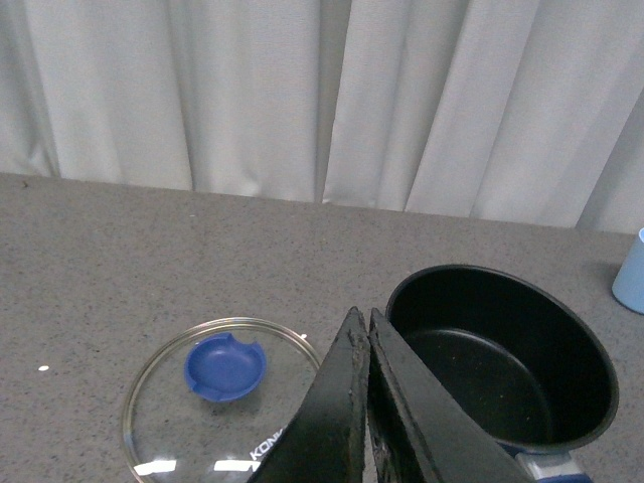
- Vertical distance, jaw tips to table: 0.239 meters.
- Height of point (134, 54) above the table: 0.189 meters.
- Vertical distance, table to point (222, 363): 0.049 meters.
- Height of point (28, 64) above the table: 0.158 meters.
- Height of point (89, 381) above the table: 0.000 meters.
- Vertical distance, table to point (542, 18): 0.270 meters.
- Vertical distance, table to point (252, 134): 0.098 meters.
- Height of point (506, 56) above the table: 0.231 meters.
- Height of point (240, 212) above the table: 0.000 meters.
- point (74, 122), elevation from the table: 0.090 meters.
